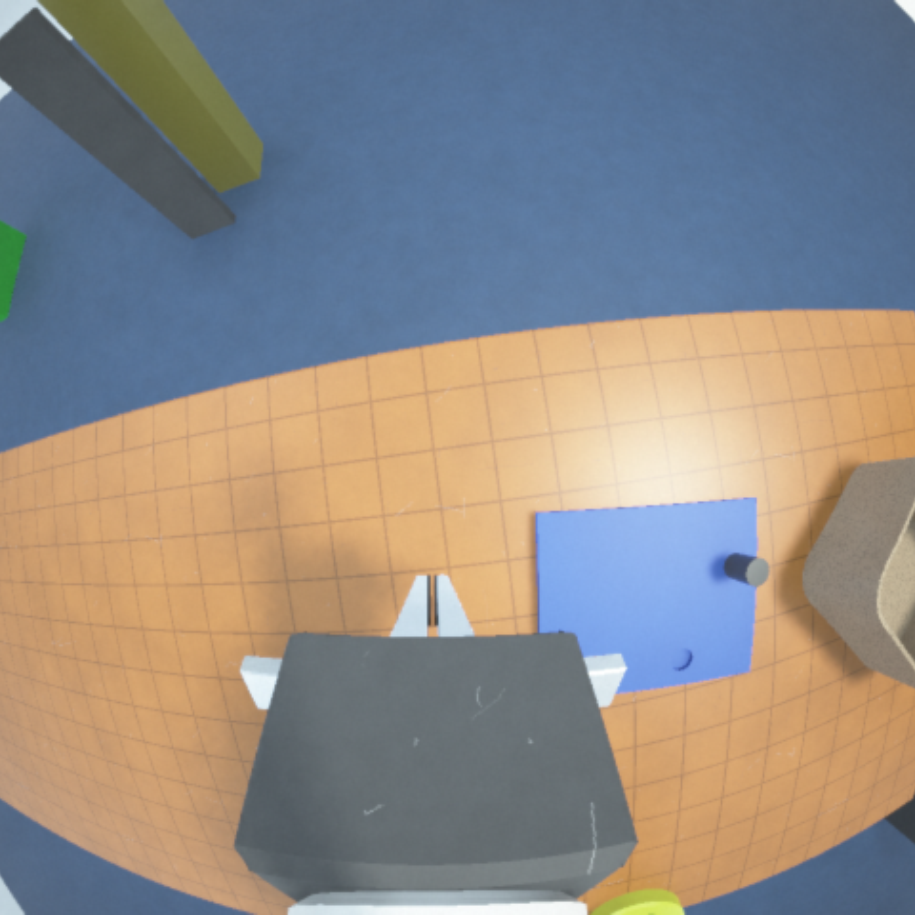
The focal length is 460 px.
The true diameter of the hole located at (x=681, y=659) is 16 millimeters.
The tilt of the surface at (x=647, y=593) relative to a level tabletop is 0°.
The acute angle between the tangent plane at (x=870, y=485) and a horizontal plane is 90°.
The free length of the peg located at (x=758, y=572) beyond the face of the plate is 31 millimeters.
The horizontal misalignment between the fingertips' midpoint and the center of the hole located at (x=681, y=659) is 167 millimeters.
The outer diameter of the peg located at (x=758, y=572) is 18 millimeters.
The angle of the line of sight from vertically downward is 7°.
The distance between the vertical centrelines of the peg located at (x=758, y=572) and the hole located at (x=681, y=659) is 71 millimeters.
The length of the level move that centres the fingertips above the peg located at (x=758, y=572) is 182 millimeters.
